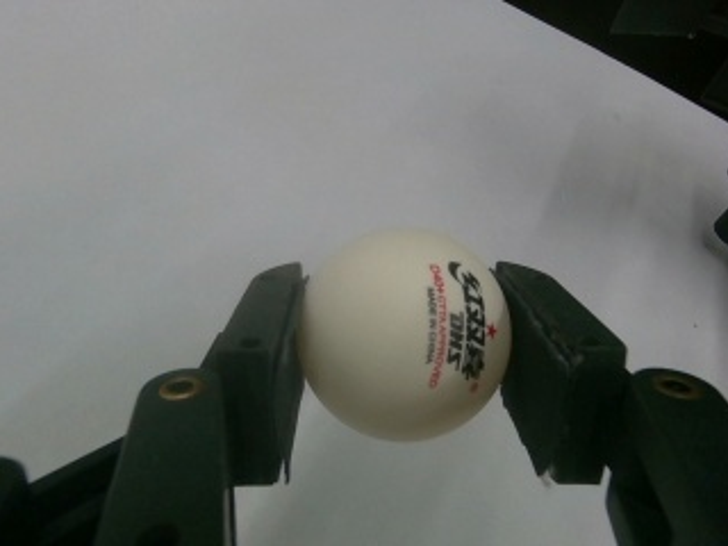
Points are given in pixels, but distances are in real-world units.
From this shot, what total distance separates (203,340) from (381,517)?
0.269 feet

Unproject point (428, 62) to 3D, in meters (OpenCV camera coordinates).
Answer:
(0.042, -0.136, 0.321)

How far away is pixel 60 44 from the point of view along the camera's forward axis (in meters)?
0.234

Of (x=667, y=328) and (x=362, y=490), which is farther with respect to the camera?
(x=667, y=328)

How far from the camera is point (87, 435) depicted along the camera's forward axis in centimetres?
14.2

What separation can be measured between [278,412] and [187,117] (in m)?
0.194

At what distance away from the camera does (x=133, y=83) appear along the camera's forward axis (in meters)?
0.233

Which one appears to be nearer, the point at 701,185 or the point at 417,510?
the point at 417,510

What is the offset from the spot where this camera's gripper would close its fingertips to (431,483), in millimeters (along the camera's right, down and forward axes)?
(16, 62, 50)

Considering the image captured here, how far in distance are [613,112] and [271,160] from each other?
0.258 metres

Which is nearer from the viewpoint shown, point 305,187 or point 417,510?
point 417,510

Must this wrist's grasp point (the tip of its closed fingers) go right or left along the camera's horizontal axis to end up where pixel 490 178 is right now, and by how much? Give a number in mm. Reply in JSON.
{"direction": "right", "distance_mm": 61}

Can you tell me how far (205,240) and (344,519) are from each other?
4.47 inches

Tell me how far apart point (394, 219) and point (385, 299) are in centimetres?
16.3

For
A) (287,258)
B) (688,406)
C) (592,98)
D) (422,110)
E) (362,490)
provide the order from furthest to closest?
1. (592,98)
2. (422,110)
3. (287,258)
4. (362,490)
5. (688,406)

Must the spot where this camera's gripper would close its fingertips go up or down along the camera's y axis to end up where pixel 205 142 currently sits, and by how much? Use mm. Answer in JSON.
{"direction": "up", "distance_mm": 68}

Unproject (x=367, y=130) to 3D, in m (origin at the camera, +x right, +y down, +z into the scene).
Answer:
(0.002, -0.075, 0.262)

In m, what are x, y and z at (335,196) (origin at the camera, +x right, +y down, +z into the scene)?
(-0.013, -0.035, 0.227)

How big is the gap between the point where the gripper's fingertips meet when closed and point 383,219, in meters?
0.118

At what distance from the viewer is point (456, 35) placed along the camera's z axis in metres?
0.353

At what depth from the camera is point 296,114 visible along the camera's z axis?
25.3 cm

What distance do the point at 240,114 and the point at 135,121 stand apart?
0.159 feet

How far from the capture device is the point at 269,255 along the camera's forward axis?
198 millimetres

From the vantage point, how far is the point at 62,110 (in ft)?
0.693

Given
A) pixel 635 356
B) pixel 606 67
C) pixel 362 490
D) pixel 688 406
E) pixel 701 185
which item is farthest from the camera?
pixel 606 67

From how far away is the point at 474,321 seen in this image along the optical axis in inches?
2.82

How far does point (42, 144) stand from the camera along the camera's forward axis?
19.8cm
